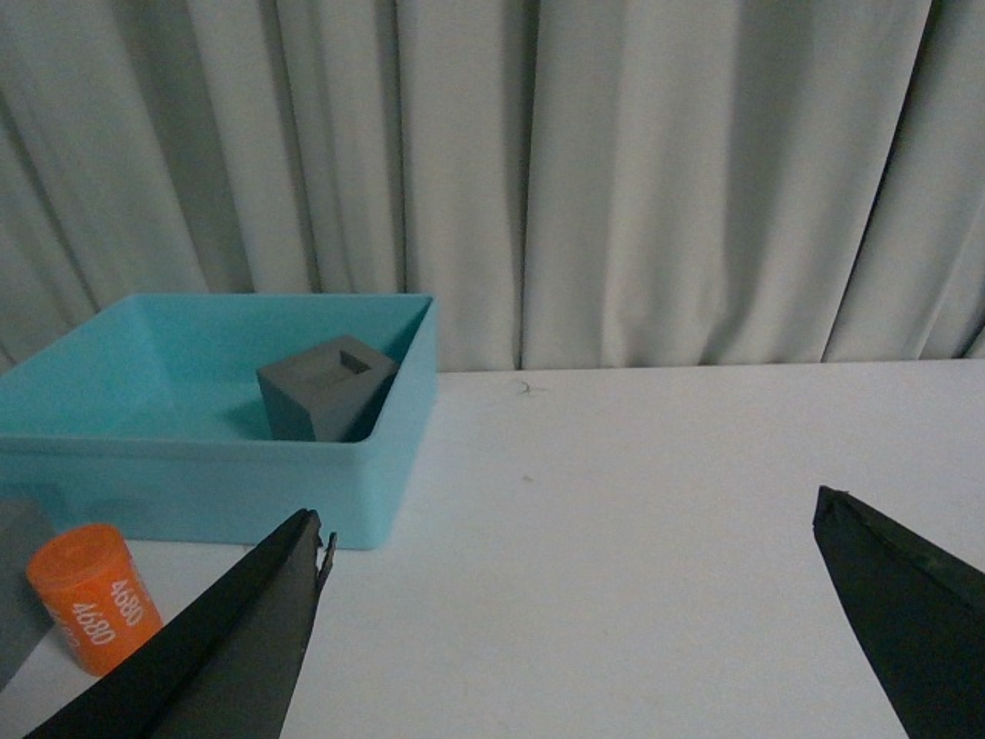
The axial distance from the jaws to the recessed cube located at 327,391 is 0.333 m.
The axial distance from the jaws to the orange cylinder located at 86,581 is 0.152 m.
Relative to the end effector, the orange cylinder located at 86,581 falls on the left.
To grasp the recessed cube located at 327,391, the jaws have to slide left.
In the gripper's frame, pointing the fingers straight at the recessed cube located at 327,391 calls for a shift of 0.139 m to the left and 0.180 m down.
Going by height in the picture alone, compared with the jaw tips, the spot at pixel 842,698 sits lower.
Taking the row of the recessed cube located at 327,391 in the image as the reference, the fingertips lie below it.
